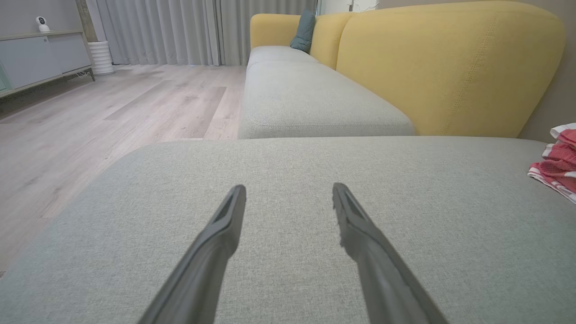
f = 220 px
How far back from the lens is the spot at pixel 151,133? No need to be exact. The spot at pixel 151,133 is at a depth of 1.31 metres.
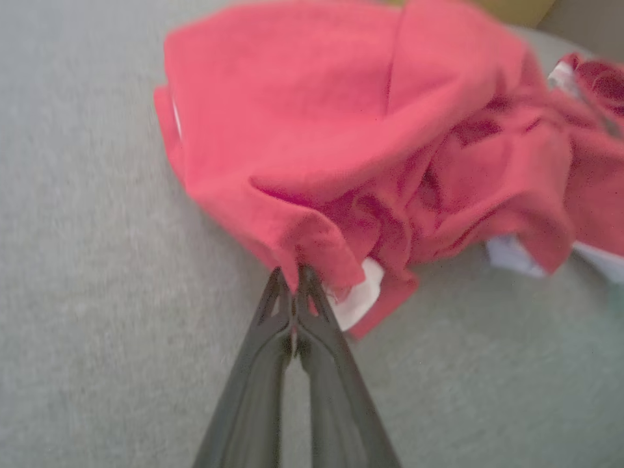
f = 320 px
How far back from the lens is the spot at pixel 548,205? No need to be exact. The spot at pixel 548,205 is at a depth of 0.12 metres.
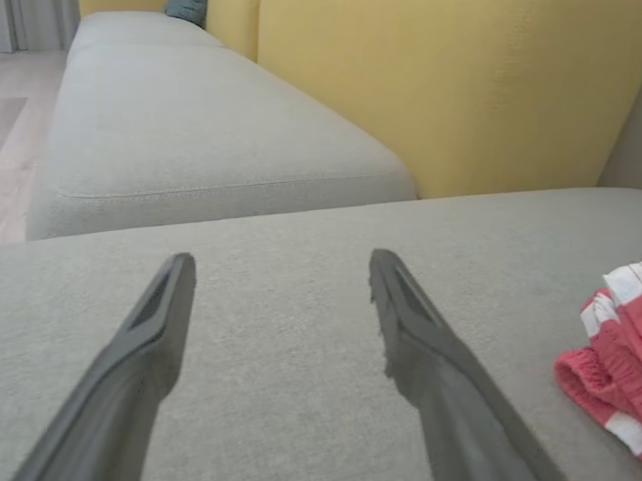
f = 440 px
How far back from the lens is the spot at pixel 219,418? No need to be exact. The spot at pixel 219,418 is at a depth of 0.22 metres.
